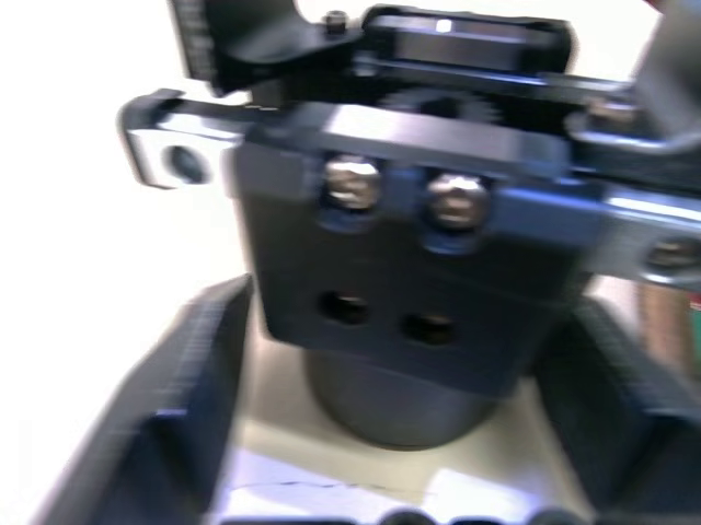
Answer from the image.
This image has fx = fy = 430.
Prompt: What distance is there between pixel (473, 415) and pixel (35, 428)? Report lengths in centimetres. A rough figure will do.
Response: 9 cm

Prompt: What distance is pixel (428, 462) from the camera at? Report lengths in centimetres. A rough figure will do.
Response: 9 cm

Prompt: What's the distance between pixel (579, 485) and pixel (347, 466)? Report lengths in centimetres. A rough figure will do.
Response: 4 cm

Prompt: Taking 13 cm as the threshold, is pixel (473, 415) beyond it from the camera?
Response: no

